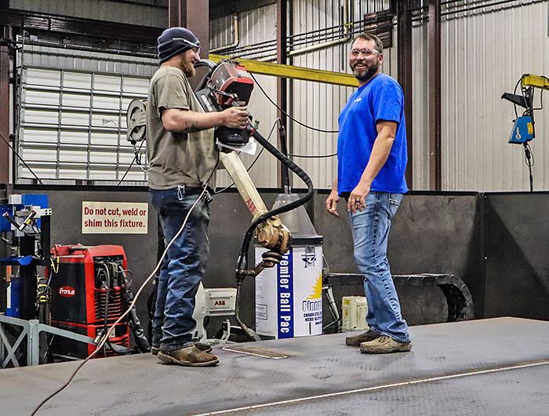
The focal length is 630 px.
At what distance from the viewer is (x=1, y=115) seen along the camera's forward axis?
360 inches

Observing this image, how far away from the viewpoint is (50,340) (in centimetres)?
358

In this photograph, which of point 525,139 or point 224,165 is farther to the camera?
point 525,139

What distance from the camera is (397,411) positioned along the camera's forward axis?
2092 mm

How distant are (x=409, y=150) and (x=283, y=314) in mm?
4814

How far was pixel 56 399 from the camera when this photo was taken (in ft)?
7.15

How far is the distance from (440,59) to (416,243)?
12.6 ft

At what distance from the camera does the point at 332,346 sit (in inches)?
127

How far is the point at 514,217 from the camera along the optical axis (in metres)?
5.35

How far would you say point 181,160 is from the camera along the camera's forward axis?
2676mm

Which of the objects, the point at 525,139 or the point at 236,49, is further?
the point at 236,49

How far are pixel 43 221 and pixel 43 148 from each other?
503 centimetres

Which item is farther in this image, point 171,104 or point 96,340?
point 96,340

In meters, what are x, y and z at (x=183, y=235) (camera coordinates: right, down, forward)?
(-0.39, 0.11, 2.68)

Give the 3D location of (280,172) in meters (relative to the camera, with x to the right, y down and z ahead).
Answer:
(0.09, -0.55, 9.84)

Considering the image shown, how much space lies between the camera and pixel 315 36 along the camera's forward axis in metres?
10.1

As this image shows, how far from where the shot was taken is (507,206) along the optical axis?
213 inches

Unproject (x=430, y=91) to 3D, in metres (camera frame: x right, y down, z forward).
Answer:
(2.02, -1.51, 8.21)

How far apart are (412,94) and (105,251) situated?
5779 mm

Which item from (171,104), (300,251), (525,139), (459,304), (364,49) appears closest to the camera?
(171,104)

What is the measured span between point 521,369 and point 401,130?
1.20 meters

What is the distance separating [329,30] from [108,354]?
7.67m

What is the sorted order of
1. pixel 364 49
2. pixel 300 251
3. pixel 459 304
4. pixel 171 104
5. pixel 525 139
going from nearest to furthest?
1. pixel 171 104
2. pixel 364 49
3. pixel 300 251
4. pixel 459 304
5. pixel 525 139
